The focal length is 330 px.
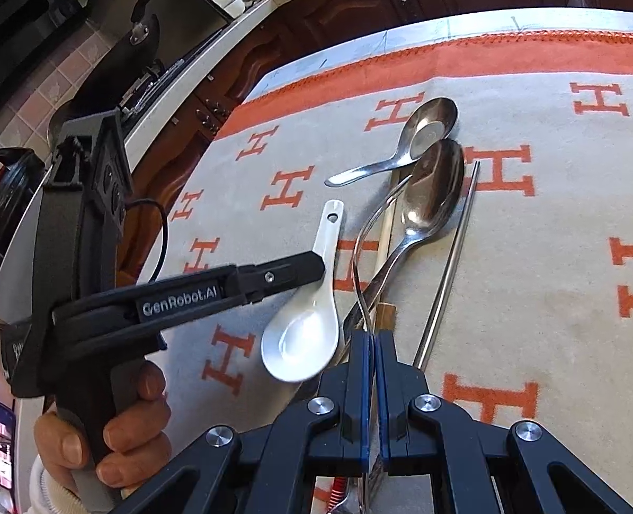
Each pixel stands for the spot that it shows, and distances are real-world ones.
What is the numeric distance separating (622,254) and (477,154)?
0.116 metres

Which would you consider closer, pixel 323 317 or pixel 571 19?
pixel 323 317

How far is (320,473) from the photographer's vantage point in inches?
2.65

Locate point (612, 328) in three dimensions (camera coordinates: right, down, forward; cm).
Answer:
(13.4, 3.4, 9.9)

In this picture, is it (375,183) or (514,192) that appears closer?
(514,192)

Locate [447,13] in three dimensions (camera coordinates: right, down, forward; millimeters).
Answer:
(293, -608, 582)

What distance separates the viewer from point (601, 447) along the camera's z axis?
0.257 ft

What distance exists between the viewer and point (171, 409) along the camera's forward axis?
0.231m

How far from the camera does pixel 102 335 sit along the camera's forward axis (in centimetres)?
9.0

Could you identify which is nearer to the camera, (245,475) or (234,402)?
(245,475)

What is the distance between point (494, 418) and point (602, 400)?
0.052 m

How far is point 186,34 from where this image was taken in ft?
2.475

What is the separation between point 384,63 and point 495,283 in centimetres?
29.2

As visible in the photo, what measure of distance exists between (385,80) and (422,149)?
14.4 centimetres

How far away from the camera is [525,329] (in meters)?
0.126

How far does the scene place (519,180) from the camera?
0.534ft

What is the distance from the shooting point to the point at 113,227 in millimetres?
124

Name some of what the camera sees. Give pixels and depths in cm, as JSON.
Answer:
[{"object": "metal fork", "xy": [356, 264], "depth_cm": 19.9}, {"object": "white spoon", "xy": [303, 337], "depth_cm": 18.6}, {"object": "larger metal spoon", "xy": [434, 194], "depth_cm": 17.2}, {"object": "small metal spoon", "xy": [434, 120], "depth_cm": 20.8}, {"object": "metal chopstick", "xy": [452, 258], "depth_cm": 16.3}]
